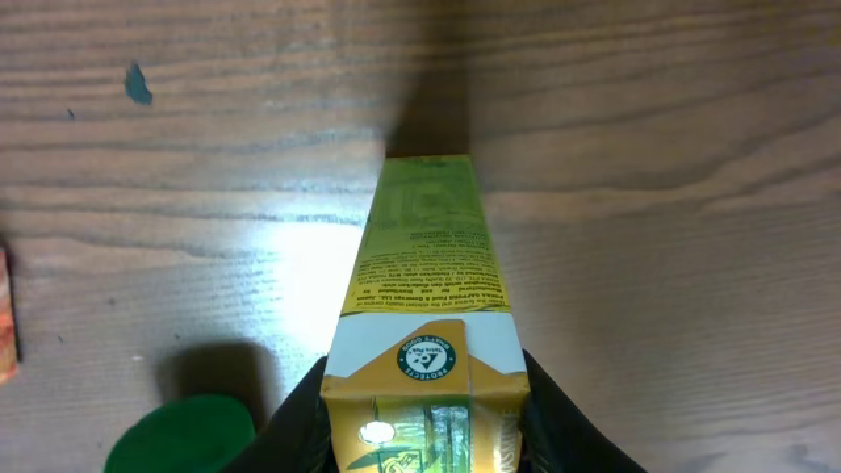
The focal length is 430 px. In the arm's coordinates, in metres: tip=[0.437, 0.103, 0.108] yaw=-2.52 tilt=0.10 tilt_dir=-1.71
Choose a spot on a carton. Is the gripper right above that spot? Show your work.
Carton: at (425, 385)
Spot straight below the gripper: (415, 391)
Error right in the image ~ 0.000 m
Error up in the image ~ 0.016 m
Image right, in the arm's axes = (cos(yaw), sin(yaw)) = (cos(-2.52), sin(-2.52)) = (-0.813, -0.582)
Image up, in the arm's axes = (-sin(yaw), cos(yaw)) = (0.582, -0.813)
Move = error right * image right + error up * image up = 0.000 * (-0.813, -0.582) + 0.016 * (0.582, -0.813) = (0.009, -0.013) m
Target = tip + move = (0.437, 0.103) + (0.009, -0.013) = (0.446, 0.090) m
Distance to move = sqrt(0.009**2 + (-0.013)**2) = 0.016 m
Lined up (within 0.02 m)? 0.016 < 0.02, so yes
